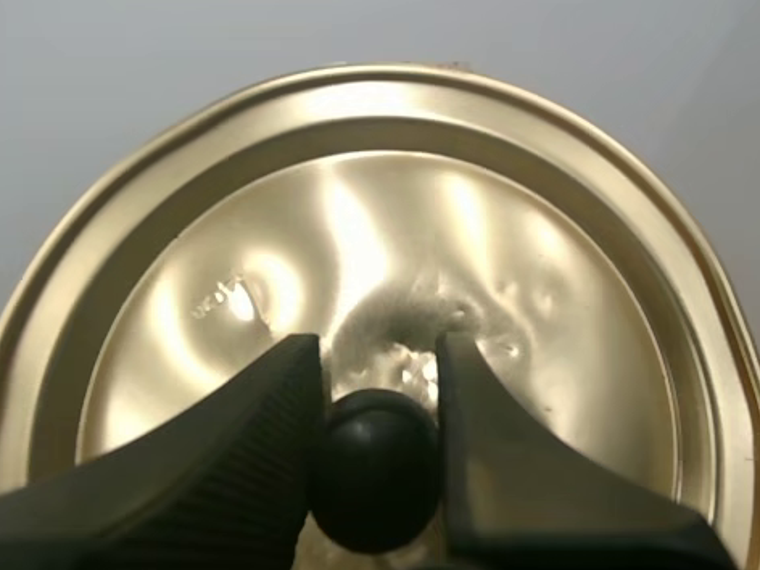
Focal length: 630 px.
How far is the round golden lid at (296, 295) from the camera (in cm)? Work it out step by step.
Actual size ≈ 15.8 cm
Edge pixels: (29, 267), (753, 343)
Size in the image = sqrt((753 - 29)^2 + (343 - 267)^2) = 728 px
Distance from the camera = focal length * actual size / size in the image = 630 * 15.8 / 728 = 13.7 cm
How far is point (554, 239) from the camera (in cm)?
15.1
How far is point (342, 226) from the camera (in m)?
0.150
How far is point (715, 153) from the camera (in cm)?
53.1
